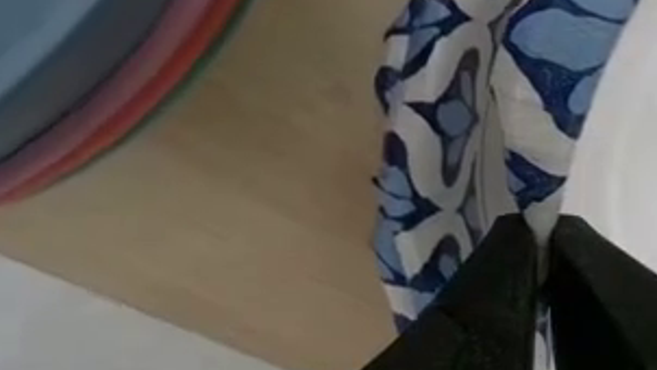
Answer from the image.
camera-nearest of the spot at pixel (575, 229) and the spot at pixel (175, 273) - The spot at pixel (575, 229).
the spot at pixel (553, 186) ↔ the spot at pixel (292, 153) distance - 114 mm.
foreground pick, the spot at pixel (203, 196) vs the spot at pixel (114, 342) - The spot at pixel (203, 196).
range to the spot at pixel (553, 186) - 93 mm.
